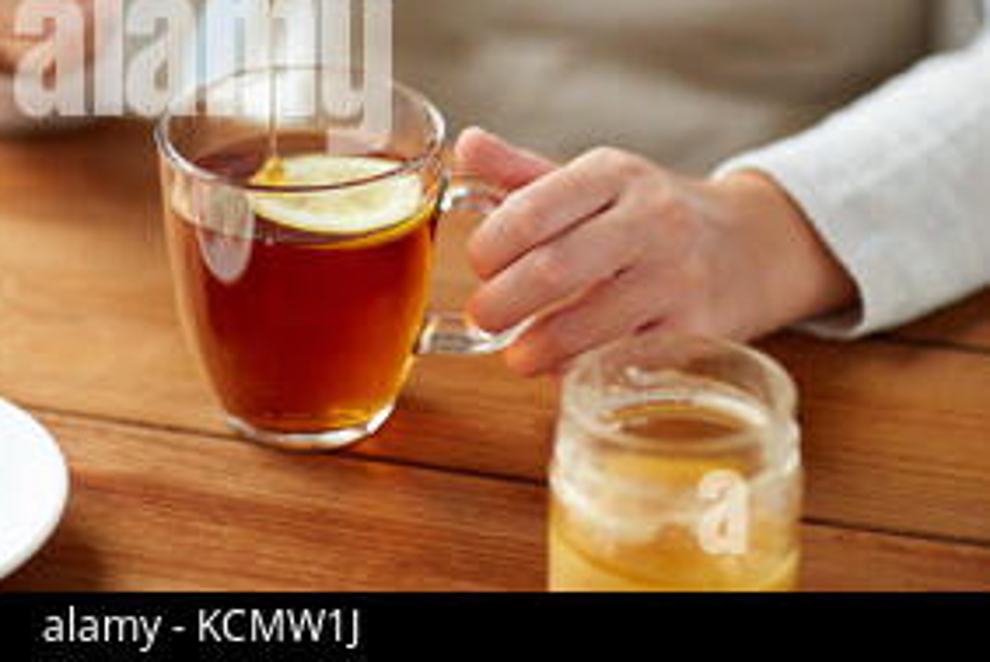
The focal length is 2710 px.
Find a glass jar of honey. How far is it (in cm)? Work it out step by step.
Pixel: (676, 471)
Endpoints: (641, 590), (711, 341)
Apparent size = √((711 - 641)² + (590 - 341)²) = 259 px
Actual size ≈ 6.7 cm
Distance = focal length · actual size / apparent size = 2710 · 6.7 / 259 = 70.1 cm
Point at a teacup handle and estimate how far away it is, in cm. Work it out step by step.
Pixel: (456, 320)
Endpoints: (463, 352), (474, 180)
Apparent size = √((474 - 463)² + (352 - 180)²) = 172 px
Actual size ≈ 5.2 cm
Distance = focal length · actual size / apparent size = 2710 · 5.2 / 172 = 81.9 cm
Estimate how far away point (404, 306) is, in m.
0.809
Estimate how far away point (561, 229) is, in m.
0.826
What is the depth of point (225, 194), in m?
0.787
